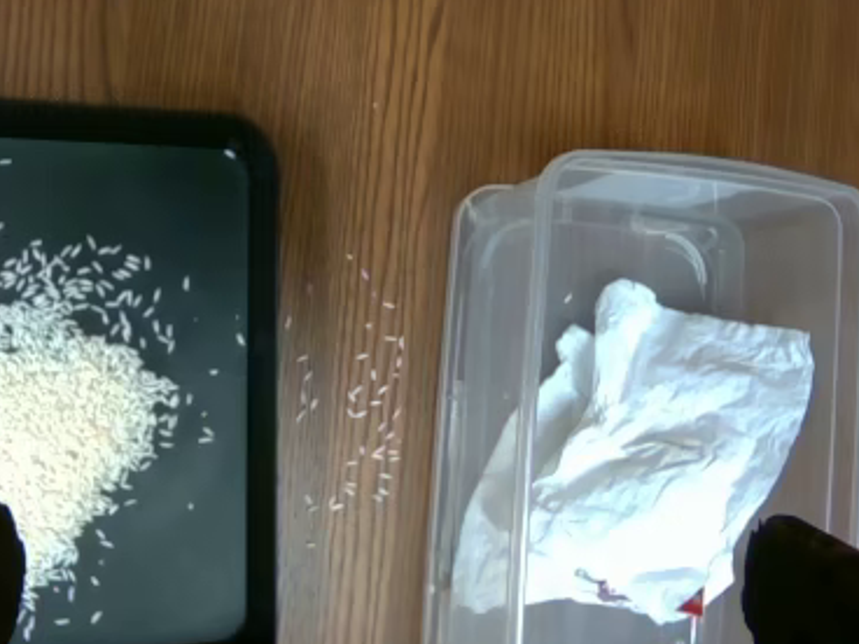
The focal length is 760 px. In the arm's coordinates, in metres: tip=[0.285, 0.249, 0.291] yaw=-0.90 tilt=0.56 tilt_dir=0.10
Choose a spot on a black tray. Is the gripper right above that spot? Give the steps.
Black tray: pixel (155, 180)
Spot straight below the gripper: (194, 351)
Offset right in the image ~ -0.020 m
Offset up in the image ~ 0.085 m
Image right, in the arm's axes = (cos(yaw), sin(yaw)) = (cos(-0.90), sin(-0.90)) = (0.622, -0.783)
Image up, in the arm's axes = (-sin(yaw), cos(yaw)) = (0.783, 0.622)
Move = offset right * image right + offset up * image up = -0.020 * (0.622, -0.783) + 0.085 * (0.783, 0.622) = (0.054, 0.069) m
Target = tip + move = (0.285, 0.249) + (0.054, 0.069) = (0.339, 0.318) m
Distance to move = sqrt(0.054**2 + 0.069**2) = 0.088 m
Lined up (within 0.02 m)? 0.088 >= 0.02, so no
